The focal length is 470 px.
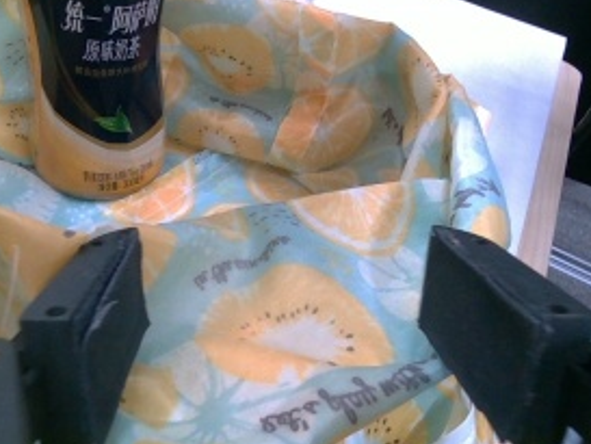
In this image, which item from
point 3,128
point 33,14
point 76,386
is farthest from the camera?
point 3,128

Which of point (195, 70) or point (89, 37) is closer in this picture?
point (89, 37)

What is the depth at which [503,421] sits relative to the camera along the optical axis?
0.08 meters

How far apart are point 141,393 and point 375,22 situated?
7.25 inches

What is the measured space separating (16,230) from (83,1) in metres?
0.09

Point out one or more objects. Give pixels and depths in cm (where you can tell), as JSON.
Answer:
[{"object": "fabric", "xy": [289, 230]}, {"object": "dark milk-tea bottle", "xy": [96, 76], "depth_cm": 16.2}]

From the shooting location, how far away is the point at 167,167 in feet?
0.71

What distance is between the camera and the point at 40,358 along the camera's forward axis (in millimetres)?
61

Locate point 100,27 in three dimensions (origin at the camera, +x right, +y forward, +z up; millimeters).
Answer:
(-65, 150, 65)

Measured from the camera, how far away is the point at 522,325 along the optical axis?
0.07 m

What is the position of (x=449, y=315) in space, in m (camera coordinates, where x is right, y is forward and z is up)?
(0.029, 0.093, -0.018)

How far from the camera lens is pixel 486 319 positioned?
8.1cm

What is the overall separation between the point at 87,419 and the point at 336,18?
7.66 inches

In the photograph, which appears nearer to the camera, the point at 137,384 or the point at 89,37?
the point at 137,384

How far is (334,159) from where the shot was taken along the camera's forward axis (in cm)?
23.4

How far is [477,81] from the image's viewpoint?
396 mm

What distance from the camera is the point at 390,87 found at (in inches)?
8.61

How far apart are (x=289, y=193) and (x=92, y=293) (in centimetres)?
16.5
